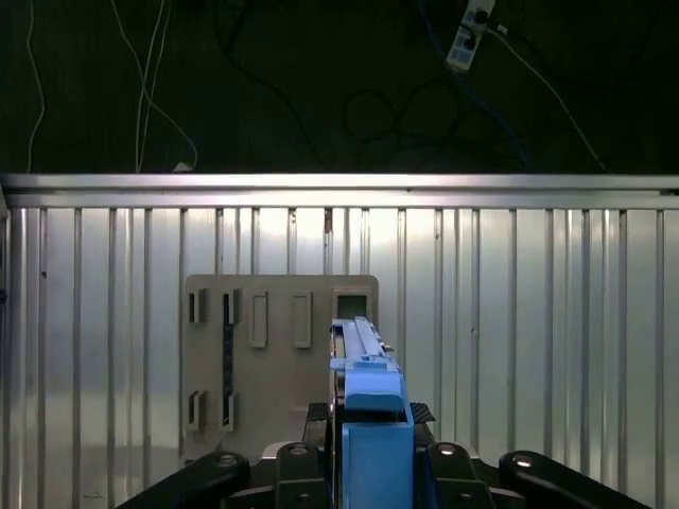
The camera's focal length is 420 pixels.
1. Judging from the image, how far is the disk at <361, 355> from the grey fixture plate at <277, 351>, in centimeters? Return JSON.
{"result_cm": 30.3}
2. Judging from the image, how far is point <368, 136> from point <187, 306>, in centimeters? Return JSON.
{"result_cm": 97.7}
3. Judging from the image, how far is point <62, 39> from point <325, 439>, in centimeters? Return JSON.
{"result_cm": 166.5}
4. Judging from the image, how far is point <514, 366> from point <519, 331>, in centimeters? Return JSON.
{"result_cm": 3.8}
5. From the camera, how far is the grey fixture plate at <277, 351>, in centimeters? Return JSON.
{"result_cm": 44.9}
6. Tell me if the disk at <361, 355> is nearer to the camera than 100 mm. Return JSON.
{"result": false}
